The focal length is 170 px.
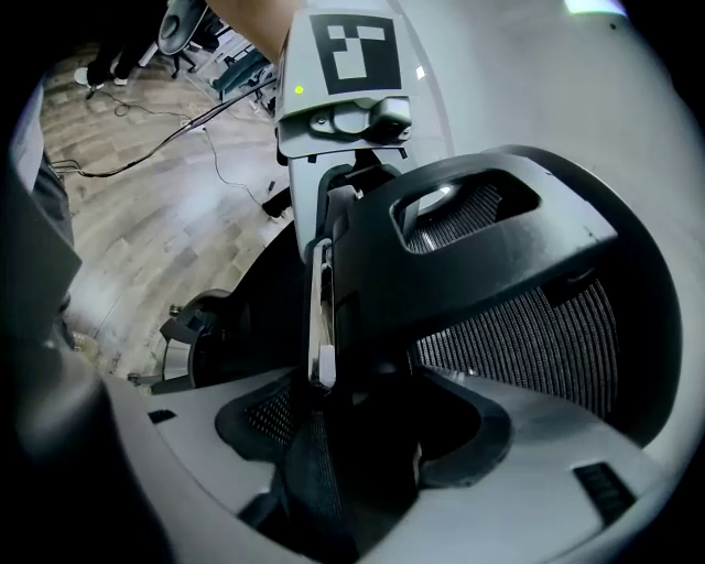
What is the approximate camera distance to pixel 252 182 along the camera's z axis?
1.785 metres

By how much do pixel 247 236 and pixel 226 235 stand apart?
252mm

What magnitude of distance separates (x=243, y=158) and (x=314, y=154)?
2678mm

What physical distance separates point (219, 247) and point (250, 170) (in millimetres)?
1350

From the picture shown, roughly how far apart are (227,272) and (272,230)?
91.7 cm

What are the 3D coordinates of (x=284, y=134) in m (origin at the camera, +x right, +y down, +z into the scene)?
(-0.053, -0.115, 0.098)

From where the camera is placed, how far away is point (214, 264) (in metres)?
1.134

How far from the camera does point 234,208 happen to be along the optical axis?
1456 mm

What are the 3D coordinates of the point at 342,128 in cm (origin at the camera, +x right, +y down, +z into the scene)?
(-0.9, -11.5, 9.8)

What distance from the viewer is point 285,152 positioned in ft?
0.342

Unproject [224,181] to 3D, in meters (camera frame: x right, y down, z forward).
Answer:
(-1.418, -1.111, 1.381)

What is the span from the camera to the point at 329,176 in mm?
125

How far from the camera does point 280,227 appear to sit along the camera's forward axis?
6.940ft

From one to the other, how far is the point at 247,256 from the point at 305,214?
5.609 ft

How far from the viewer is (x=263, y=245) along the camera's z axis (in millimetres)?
1737

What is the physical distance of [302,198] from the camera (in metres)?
0.125

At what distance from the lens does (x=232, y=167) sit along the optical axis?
1.515 metres
